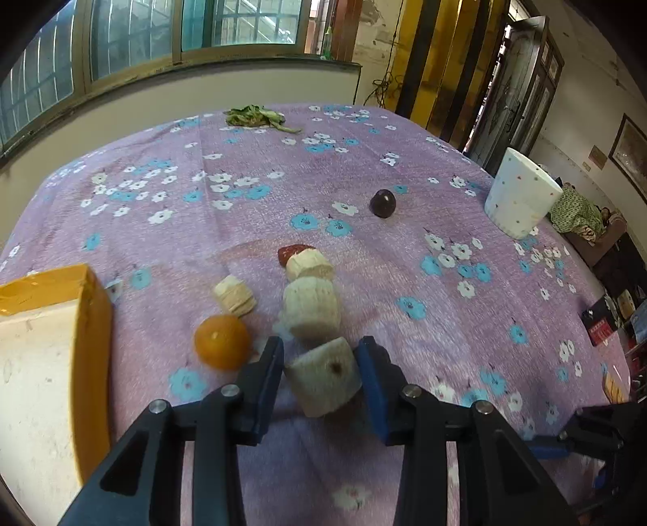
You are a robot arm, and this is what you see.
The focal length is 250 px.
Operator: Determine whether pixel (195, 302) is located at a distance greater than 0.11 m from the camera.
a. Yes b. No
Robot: a. Yes
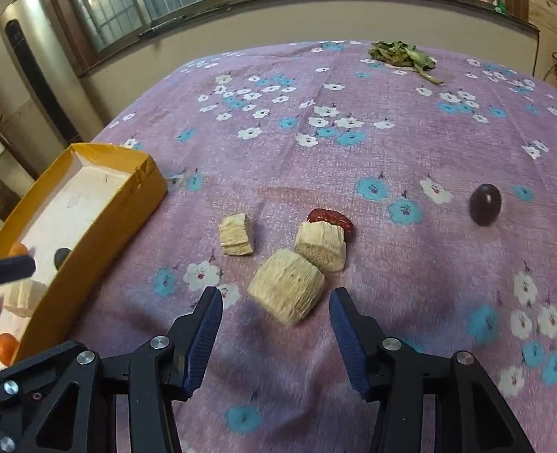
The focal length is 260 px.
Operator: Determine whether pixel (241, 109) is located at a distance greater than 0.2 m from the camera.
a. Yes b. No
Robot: a. Yes
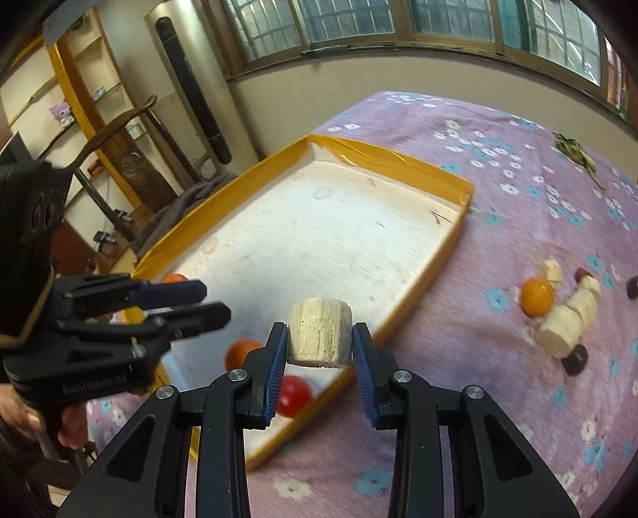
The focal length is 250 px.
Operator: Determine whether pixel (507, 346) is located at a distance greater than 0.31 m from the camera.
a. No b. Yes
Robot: a. No
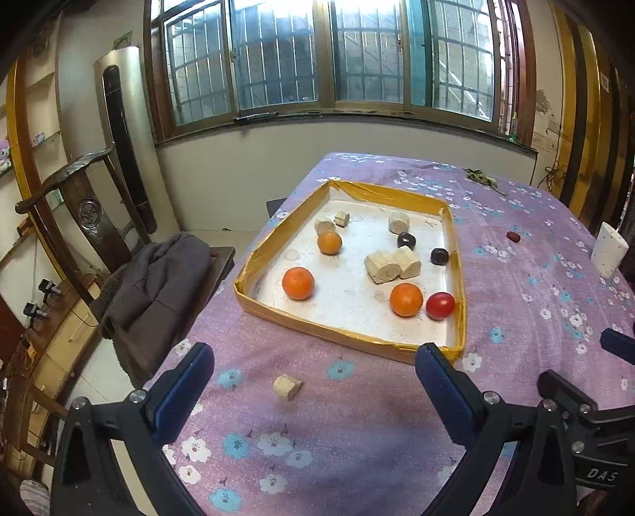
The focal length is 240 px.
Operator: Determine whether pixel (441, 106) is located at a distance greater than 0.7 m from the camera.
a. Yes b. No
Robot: a. Yes
